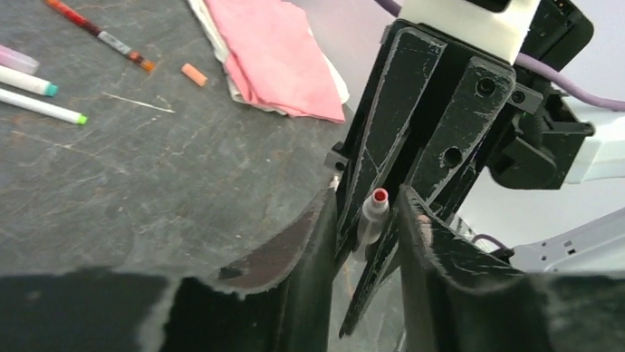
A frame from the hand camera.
(1) is the purple pen at column 2, row 53 right of your jaws?
Solution: Nope.
(2) Would a 7 cm forward shift leave the gripper's fingertips short of the purple pen at column 2, row 53?
Solution: Yep.
